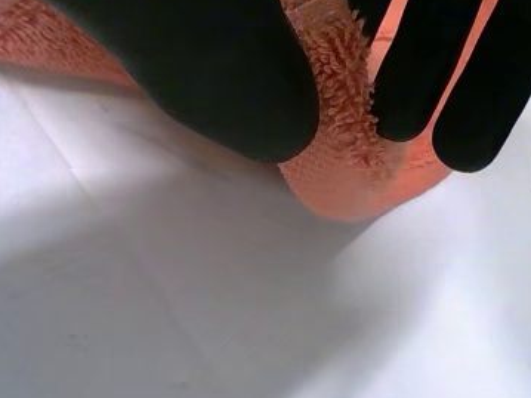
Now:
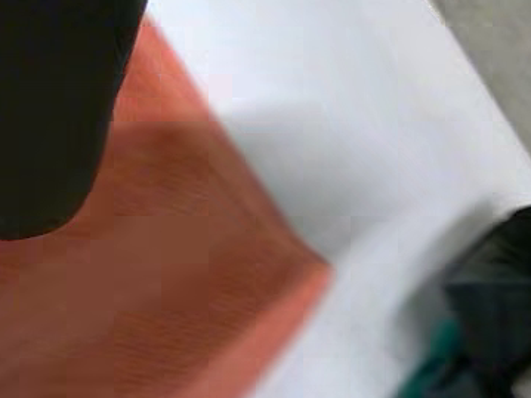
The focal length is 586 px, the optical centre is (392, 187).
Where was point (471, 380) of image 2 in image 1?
out of view
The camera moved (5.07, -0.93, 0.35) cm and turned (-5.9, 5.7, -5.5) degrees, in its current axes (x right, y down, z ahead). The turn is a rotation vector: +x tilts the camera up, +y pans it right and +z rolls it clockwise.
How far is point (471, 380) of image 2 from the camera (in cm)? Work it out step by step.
In image 1: out of view, so can't triangulate
Depth by eye ≈ 23.4 cm
